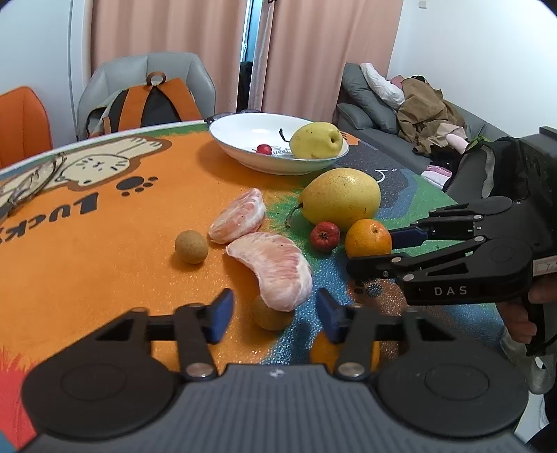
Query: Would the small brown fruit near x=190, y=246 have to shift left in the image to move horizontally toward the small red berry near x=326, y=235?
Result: no
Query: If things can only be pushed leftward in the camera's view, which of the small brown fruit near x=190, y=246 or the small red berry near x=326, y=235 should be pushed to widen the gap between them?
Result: the small brown fruit
